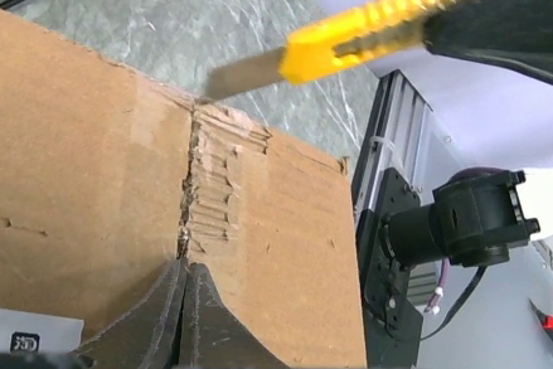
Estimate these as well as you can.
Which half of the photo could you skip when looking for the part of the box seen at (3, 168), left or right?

right

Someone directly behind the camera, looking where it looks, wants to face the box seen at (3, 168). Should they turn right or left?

left

